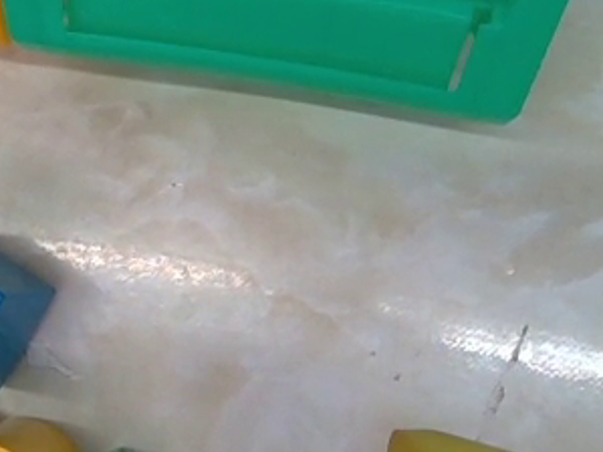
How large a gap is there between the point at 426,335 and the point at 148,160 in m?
0.086

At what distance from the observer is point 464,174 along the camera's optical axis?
8.36 inches

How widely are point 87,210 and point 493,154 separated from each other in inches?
4.25

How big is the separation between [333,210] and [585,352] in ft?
0.230

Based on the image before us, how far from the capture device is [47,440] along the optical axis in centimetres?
19.7

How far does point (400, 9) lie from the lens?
0.560 ft

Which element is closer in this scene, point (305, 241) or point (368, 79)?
point (368, 79)

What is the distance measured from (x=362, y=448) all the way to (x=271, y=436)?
23 mm

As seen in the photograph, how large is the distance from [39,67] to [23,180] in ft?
0.107

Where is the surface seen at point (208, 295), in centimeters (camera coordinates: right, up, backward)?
(-2.5, -1.8, -21.1)

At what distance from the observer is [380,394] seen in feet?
0.688

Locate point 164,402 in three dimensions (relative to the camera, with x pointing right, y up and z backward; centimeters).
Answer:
(-3.6, -4.7, -21.0)

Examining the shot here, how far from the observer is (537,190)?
0.696ft

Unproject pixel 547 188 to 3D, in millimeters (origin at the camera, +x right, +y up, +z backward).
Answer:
(61, 10, -212)

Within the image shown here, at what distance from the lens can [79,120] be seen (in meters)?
0.214

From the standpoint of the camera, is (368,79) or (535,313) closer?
(368,79)

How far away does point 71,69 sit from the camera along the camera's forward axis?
0.705 ft

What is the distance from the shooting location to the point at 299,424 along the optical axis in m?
0.210

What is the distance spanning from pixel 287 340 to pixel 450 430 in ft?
0.150

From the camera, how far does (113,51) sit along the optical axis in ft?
0.595

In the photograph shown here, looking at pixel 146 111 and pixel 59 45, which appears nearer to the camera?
pixel 59 45
